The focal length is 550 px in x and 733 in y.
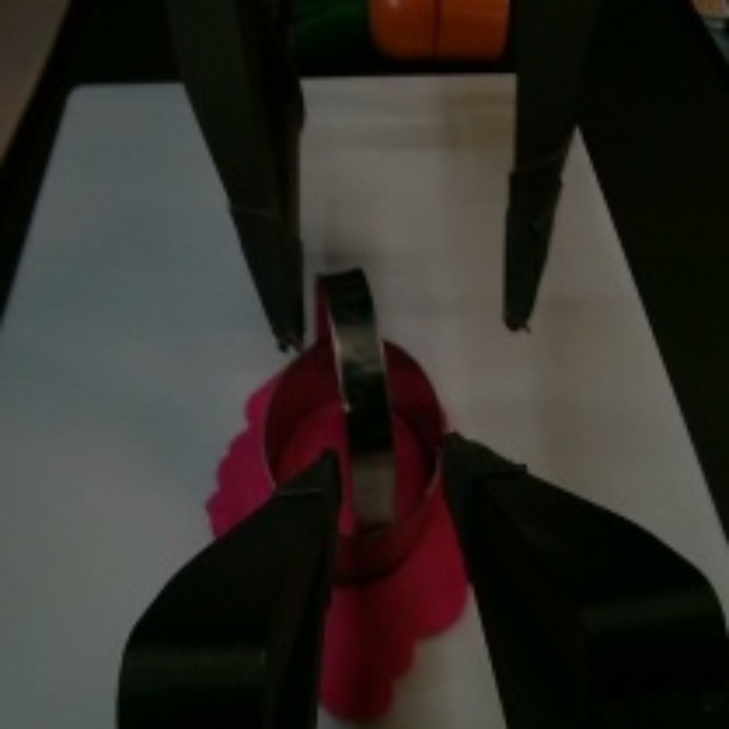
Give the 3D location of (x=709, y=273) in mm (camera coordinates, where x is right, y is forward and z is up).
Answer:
(161, 247, 32)

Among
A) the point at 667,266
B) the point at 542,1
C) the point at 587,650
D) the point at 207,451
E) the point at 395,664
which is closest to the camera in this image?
the point at 587,650

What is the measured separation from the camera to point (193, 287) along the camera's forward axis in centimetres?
23.3

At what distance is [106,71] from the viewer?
0.303m

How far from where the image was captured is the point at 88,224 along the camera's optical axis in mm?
248

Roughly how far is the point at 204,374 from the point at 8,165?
0.139 meters

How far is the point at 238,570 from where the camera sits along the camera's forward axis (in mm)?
86

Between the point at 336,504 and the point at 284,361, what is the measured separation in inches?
3.48

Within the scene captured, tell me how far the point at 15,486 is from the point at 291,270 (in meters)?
0.118

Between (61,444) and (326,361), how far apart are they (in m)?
0.102

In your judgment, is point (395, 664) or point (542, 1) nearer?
point (542, 1)

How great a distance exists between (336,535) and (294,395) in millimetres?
52

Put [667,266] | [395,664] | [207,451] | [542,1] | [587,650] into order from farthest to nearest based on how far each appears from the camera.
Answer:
[667,266], [207,451], [395,664], [542,1], [587,650]

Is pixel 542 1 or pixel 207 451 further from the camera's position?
pixel 207 451

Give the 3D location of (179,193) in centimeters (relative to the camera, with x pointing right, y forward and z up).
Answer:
(-8.6, 25.9, 6.0)

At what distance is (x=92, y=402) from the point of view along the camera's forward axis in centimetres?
20.6

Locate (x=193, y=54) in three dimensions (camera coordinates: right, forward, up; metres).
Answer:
(-0.043, 0.140, 0.059)

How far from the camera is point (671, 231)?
0.848 feet

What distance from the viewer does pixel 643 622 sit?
0.070 m

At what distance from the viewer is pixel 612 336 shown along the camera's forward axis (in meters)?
0.228

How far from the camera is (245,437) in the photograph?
0.191m

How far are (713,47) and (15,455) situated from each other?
40.8cm
